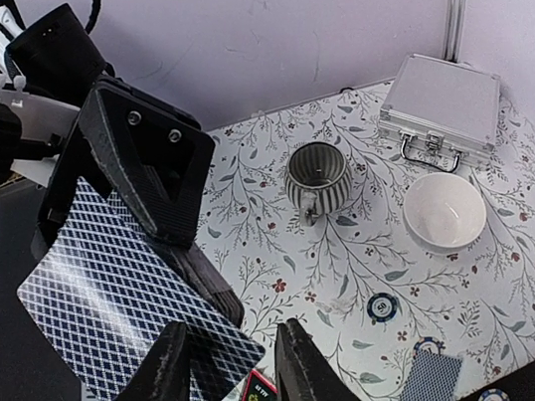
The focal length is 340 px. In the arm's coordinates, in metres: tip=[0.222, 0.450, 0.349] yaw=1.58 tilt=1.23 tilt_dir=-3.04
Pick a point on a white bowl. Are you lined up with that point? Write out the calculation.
White bowl: pixel (443, 207)
Going straight down, the gripper lands at: (231, 334)
Error right in the picture ≈ 0.237 m
Error up in the picture ≈ 0.211 m
Picture right, in the arm's axes = (cos(yaw), sin(yaw)) = (cos(1.58), sin(1.58)) = (-0.009, 1.000)
Picture up, in the arm's axes = (-sin(yaw), cos(yaw)) = (-1.000, -0.009)
Move = error right × picture right + error up × picture up = 0.237 × (-0.009, 1.000) + 0.211 × (-1.000, -0.009) = (-0.213, 0.235) m
Goal = tip + move = (0.222, 0.450) + (-0.213, 0.235) = (0.009, 0.685) m
Length of the move = √((-0.213)² + 0.235²) = 0.317 m
Lined up (within 0.02 m)? 0.317 ≥ 0.02, so no
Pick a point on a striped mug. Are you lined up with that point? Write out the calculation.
Striped mug: pixel (317, 174)
Going straight down, the gripper lands at: (231, 334)
Error right in the picture ≈ 0.067 m
Error up in the picture ≈ 0.305 m
Picture right, in the arm's axes = (cos(yaw), sin(yaw)) = (cos(1.58), sin(1.58)) = (-0.009, 1.000)
Picture up, in the arm's axes = (-sin(yaw), cos(yaw)) = (-1.000, -0.009)
Move = error right × picture right + error up × picture up = 0.067 × (-0.009, 1.000) + 0.305 × (-1.000, -0.009) = (-0.306, 0.064) m
Goal = tip + move = (0.222, 0.450) + (-0.306, 0.064) = (-0.084, 0.514) m
Length of the move = √((-0.306)² + 0.064²) = 0.313 m
Lined up (within 0.02 m)? 0.313 ≥ 0.02, so no
